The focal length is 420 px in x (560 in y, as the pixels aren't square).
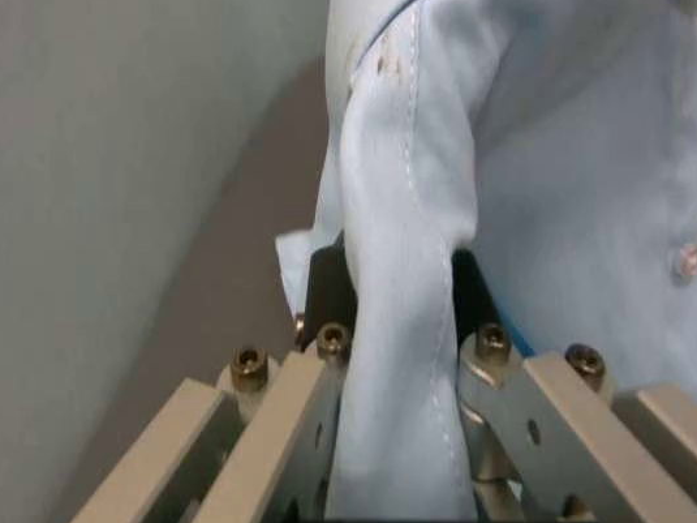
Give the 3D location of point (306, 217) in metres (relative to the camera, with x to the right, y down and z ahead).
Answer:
(-0.061, -0.048, 0.608)

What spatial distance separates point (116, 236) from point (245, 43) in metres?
0.35

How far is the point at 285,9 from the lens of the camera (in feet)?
2.51

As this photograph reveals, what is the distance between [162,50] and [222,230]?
20.7 cm

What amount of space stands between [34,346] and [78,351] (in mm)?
49

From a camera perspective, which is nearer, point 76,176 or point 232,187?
point 76,176

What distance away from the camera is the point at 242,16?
718mm

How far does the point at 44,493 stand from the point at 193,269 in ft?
0.85

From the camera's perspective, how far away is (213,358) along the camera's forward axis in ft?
1.71

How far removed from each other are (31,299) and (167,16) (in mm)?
334

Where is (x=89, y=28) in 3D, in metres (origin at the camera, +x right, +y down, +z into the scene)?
(-0.309, -0.208, 0.490)

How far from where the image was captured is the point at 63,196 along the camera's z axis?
0.47m

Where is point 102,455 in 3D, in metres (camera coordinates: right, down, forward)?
(-0.286, 0.169, 0.487)

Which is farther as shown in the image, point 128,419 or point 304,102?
point 304,102

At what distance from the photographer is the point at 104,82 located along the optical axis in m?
0.51

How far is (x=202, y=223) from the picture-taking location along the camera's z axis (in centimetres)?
65.4

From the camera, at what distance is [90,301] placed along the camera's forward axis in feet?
1.64

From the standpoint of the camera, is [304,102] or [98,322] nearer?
[98,322]

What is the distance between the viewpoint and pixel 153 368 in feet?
1.75

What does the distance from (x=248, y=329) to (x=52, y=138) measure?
27.0 centimetres

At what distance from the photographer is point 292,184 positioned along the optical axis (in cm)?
65.0
